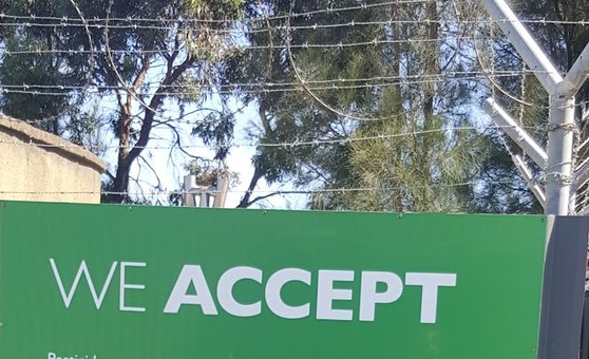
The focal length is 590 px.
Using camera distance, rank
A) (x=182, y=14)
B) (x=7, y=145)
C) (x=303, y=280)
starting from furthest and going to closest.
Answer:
1. (x=182, y=14)
2. (x=7, y=145)
3. (x=303, y=280)

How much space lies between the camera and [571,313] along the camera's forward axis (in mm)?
1727

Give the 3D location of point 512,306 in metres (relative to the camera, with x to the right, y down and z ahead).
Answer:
(0.63, 0.37, 1.72)

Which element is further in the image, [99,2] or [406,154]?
[99,2]

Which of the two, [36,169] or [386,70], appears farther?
[386,70]

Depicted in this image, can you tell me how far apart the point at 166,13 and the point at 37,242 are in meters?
9.06

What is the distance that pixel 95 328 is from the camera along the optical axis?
1.78 m

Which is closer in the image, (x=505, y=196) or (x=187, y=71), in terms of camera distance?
(x=505, y=196)

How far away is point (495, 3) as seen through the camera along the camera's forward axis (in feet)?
9.61

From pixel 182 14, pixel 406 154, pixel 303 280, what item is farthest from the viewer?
pixel 182 14

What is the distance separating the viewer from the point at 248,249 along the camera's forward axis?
175cm

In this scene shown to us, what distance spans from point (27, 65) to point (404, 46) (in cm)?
698

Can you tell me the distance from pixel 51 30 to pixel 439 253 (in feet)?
37.1

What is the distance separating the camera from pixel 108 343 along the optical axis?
1778 mm

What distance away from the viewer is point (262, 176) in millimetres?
10492

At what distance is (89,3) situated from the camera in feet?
33.6

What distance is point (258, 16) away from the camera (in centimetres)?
1081

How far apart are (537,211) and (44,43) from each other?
29.8ft

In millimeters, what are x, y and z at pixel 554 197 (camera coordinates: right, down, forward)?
(1245, 88, 2859)

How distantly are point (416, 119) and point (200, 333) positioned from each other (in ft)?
19.1

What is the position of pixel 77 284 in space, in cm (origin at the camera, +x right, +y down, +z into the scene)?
(-65, 32, 178)

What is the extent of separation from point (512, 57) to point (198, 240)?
6141mm

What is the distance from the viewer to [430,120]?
23.4ft
